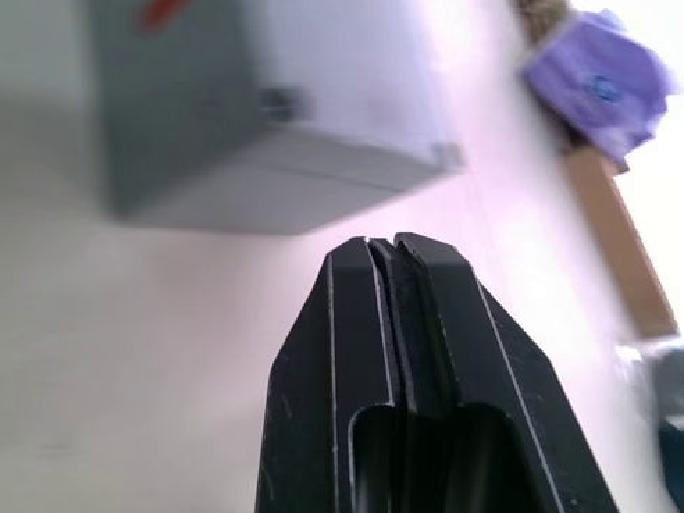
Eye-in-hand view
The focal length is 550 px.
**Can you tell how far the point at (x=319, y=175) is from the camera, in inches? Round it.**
About 5 inches

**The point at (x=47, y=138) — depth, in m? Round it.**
About 0.11 metres

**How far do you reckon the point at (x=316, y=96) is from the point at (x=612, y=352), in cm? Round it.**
About 41 centimetres

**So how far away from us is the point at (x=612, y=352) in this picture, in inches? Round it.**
About 17 inches

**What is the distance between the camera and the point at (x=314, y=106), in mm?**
About 97 millimetres

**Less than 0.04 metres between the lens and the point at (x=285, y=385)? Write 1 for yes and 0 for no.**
0

